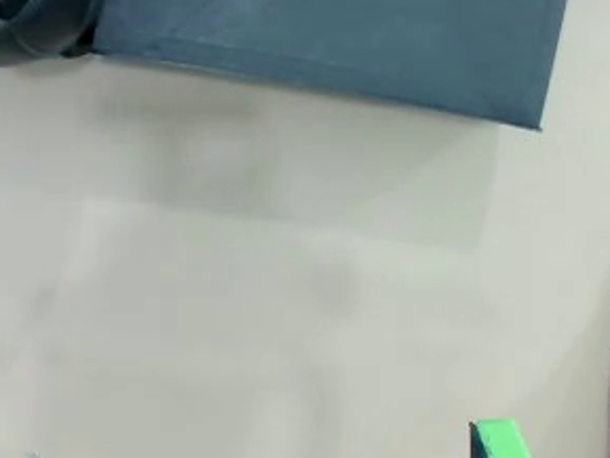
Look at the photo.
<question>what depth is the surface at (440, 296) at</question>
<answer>0.419 m, roughly.</answer>
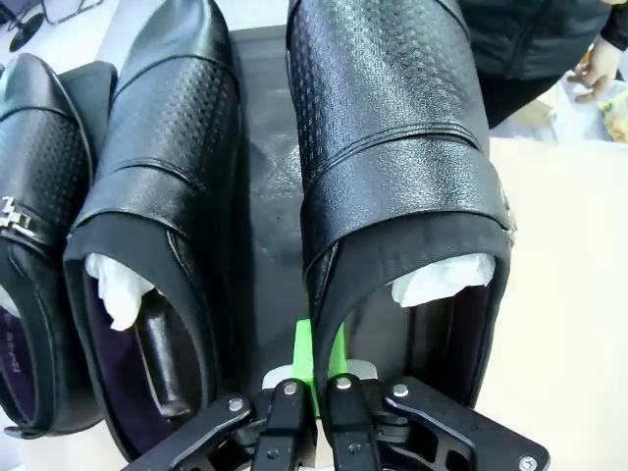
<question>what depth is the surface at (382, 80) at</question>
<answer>0.100 m, roughly.</answer>
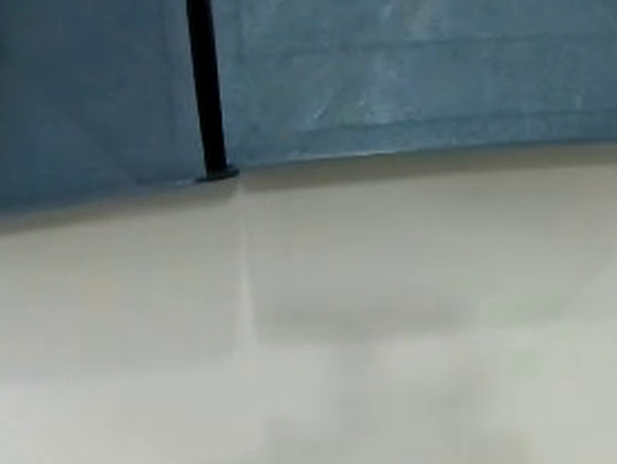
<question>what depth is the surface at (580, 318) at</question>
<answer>0.339 m, roughly.</answer>
